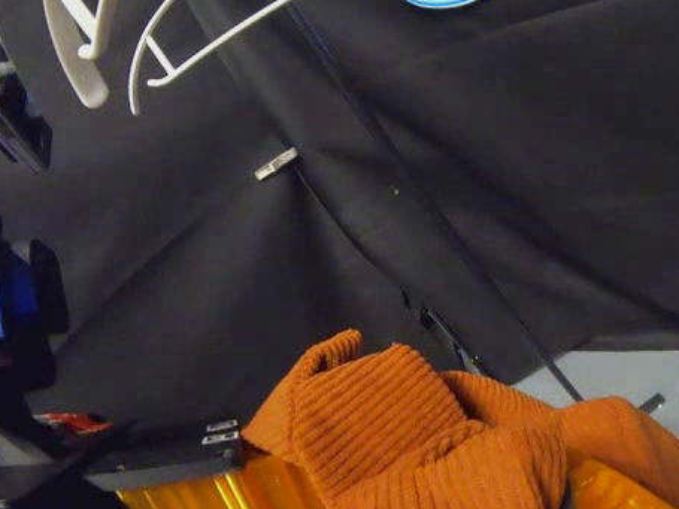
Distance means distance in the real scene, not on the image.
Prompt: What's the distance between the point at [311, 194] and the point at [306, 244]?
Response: Around 13.7 centimeters.

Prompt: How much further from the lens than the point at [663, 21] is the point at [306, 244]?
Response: Around 76.9 centimeters.

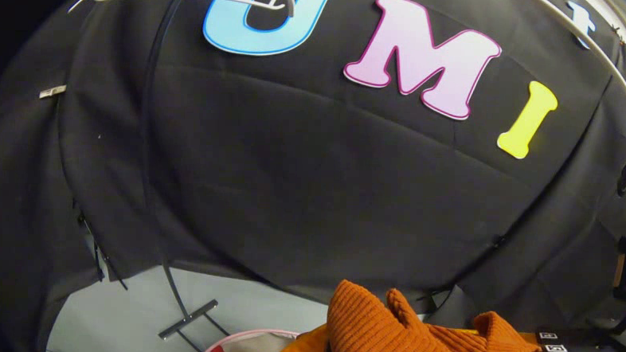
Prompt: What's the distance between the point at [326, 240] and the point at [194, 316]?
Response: Around 66.9 centimeters.

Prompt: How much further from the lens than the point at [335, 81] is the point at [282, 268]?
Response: Around 34.1 centimeters.

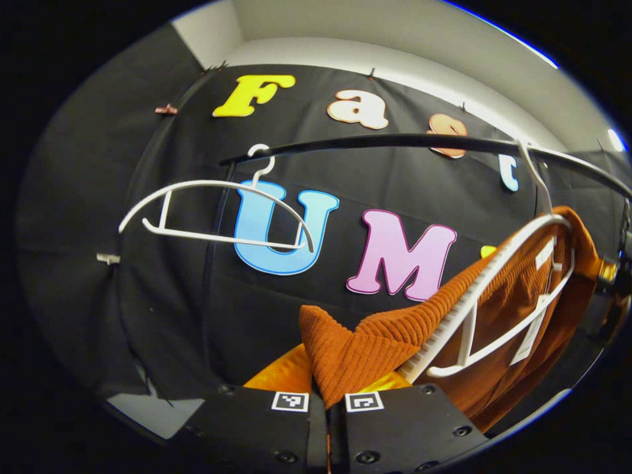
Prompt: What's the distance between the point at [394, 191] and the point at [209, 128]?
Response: Around 73.5 centimeters.

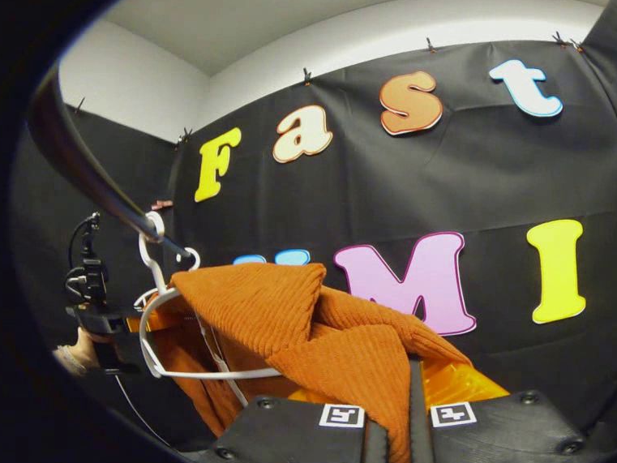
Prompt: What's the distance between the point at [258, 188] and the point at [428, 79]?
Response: Around 69.8 centimeters.

